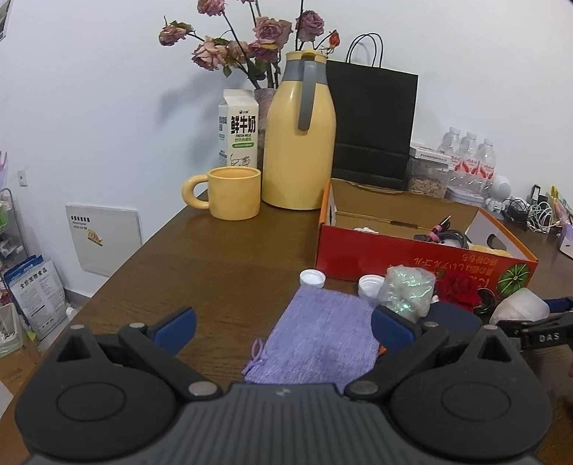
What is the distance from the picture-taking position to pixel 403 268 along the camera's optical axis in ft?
0.854

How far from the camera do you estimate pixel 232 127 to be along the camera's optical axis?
1.815 ft

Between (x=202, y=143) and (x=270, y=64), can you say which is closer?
(x=270, y=64)

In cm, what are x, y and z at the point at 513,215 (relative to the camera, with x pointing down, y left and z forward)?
(-6.1, -71.8, 64.7)

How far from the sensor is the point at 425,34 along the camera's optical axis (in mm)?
544

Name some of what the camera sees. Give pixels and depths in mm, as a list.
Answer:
- purple cloth (319,337): 228 mm
- iridescent bag (407,289): 236 mm
- yellow mug (232,194): 450 mm
- milk carton (240,127): 560 mm
- open red cardboard box (415,258): 299 mm
- yellow jug (301,142): 477 mm

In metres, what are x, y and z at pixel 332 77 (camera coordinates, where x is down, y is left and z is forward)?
(-0.359, -0.107, 0.559)

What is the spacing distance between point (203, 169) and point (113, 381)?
31.48 inches

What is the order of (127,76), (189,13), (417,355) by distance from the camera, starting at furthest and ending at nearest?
(127,76) → (189,13) → (417,355)

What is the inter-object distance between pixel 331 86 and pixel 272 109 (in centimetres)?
19.0

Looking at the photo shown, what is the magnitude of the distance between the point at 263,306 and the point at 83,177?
99.2 cm

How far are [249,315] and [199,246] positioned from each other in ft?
0.526

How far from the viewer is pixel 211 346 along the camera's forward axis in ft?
0.735

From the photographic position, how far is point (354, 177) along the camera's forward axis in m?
0.638

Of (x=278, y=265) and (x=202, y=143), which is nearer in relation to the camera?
(x=278, y=265)

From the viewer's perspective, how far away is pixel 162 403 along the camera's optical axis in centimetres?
4.8

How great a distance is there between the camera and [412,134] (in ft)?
2.224

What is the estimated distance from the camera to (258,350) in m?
0.216
